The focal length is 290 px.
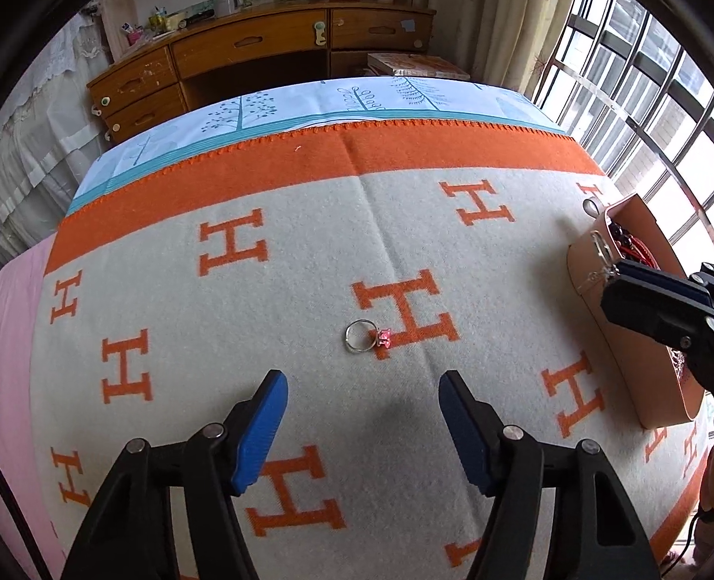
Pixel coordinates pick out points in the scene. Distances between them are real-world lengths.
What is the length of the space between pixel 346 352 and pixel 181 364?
9.1 cm

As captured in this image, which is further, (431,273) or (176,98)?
(176,98)

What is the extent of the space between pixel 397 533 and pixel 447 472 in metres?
0.040

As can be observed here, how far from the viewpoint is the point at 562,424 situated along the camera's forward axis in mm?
119

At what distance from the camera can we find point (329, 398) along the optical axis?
128 mm

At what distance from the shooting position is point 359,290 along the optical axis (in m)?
0.154

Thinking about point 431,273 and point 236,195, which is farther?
point 236,195

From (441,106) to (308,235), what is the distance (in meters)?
0.238

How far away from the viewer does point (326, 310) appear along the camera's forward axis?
0.486 ft

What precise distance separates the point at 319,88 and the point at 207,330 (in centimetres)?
29.8

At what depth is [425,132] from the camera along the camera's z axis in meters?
0.230

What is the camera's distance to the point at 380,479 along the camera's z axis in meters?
0.110

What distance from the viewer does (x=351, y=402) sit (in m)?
0.127

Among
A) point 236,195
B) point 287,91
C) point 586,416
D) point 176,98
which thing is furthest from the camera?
point 176,98

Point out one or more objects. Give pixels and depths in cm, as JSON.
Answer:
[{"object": "cream blanket", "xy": [315, 277], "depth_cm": 15.7}, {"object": "pink stone", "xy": [365, 337], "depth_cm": 14.2}]

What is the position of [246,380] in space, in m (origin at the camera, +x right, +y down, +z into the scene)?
(-0.056, 0.045, 0.130)

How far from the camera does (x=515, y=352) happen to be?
140 mm

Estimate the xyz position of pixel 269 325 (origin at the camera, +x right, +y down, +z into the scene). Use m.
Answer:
(-0.046, 0.018, 0.143)
